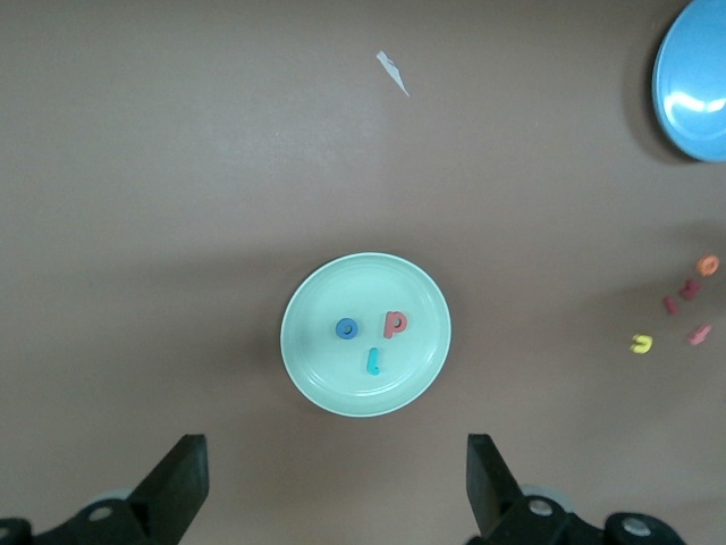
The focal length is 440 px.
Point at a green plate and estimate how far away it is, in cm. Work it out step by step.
Position in the image: (354, 369)
Edge pixels: (281, 334), (450, 334)
Span in the image = 450 - 281 = 169 px
True span ~ 19.7 cm
Distance = focal length * true span / span in the image = 440 * 19.7 / 169 = 51.3 cm
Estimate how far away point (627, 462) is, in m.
0.65
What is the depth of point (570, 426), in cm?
61.3
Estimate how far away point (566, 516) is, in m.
0.10
